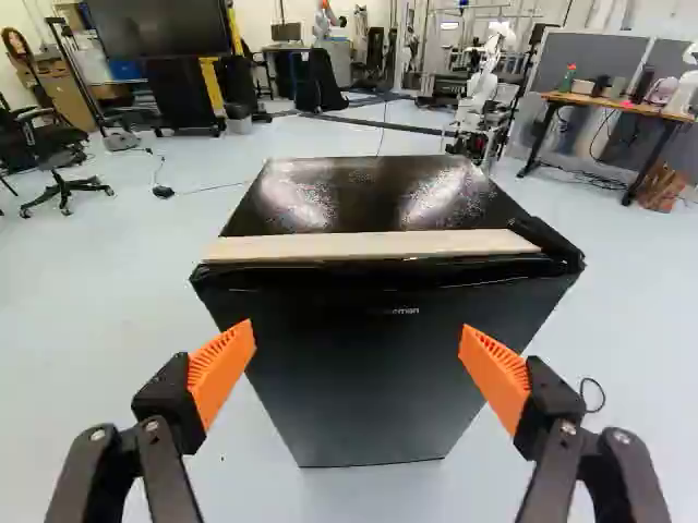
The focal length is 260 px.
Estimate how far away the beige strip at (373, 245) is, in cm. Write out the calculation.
True size ≈ 43.3 cm
Edge pixels: (208, 250), (526, 241)
Size in pixels = √((526 - 208)² + (250 - 241)²) = 318 px
Depth = focal length × true size / size in pixels = 260 × 43.3 / 318 = 35.4 cm
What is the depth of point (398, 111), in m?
4.95
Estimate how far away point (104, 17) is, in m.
2.69
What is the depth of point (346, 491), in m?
0.77
